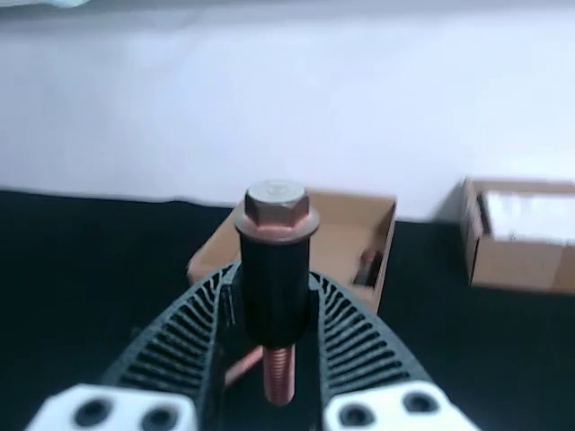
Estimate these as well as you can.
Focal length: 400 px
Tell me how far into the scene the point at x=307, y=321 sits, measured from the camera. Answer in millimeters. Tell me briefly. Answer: About 122 millimeters from the camera.
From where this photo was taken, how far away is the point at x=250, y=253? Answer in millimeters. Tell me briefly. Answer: Close to 108 millimeters.
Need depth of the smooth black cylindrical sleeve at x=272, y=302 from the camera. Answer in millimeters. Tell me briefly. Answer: I'd estimate 113 millimeters.
